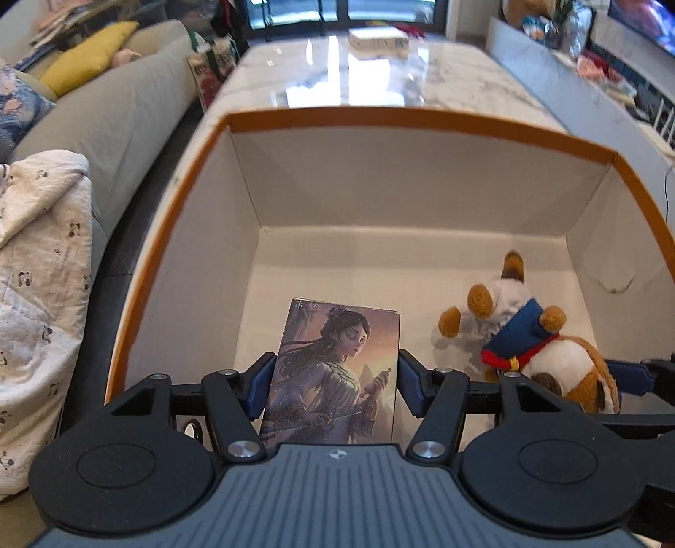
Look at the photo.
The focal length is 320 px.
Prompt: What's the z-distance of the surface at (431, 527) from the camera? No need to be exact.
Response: roughly 4 cm

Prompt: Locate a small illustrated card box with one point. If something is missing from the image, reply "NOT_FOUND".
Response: (338, 371)

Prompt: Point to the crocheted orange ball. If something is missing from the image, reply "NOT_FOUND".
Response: NOT_FOUND

